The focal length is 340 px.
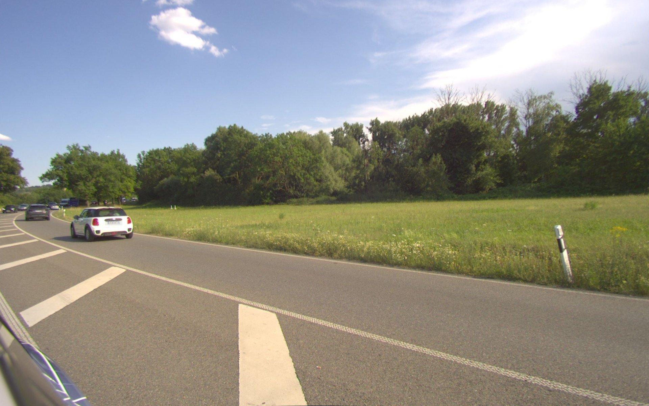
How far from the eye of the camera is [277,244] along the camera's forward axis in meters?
11.4

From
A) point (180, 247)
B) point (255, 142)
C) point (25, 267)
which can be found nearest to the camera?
point (25, 267)

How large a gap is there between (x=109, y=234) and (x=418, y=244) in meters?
11.5

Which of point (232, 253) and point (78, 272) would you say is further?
point (232, 253)

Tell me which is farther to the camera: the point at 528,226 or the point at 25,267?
the point at 528,226

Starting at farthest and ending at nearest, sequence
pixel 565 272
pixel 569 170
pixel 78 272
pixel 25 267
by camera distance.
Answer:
pixel 569 170 > pixel 25 267 > pixel 78 272 > pixel 565 272

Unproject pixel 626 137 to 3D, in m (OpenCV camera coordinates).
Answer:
(34.32, -6.97, 37.74)

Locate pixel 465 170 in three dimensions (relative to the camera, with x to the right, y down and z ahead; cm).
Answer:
(2133, -443, 4933)

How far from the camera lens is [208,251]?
35.6 feet

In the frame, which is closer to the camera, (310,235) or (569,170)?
(310,235)

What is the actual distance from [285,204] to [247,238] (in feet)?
163

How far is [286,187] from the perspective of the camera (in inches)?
2563

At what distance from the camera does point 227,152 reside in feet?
241

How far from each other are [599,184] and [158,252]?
42377 mm

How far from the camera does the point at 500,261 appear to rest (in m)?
7.29

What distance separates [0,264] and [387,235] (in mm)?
10764

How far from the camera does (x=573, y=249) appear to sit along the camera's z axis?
23.7 feet

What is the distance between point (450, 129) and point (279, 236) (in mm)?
44413

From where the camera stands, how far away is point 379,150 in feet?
176

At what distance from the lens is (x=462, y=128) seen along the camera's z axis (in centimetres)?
4906

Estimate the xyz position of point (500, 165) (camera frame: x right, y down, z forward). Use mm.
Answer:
(29747, -5763, 55529)

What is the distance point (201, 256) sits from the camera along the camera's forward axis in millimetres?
9876

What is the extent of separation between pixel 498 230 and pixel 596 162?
39223 mm
